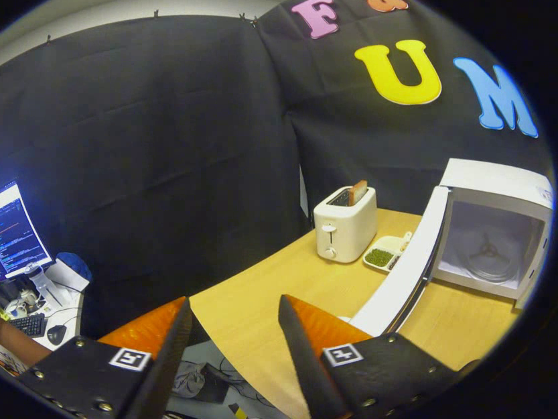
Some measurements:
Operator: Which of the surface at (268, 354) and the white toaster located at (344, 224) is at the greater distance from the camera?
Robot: the white toaster located at (344, 224)
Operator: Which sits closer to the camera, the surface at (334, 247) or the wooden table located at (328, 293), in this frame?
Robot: the wooden table located at (328, 293)
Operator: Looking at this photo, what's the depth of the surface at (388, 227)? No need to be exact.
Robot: 714 mm
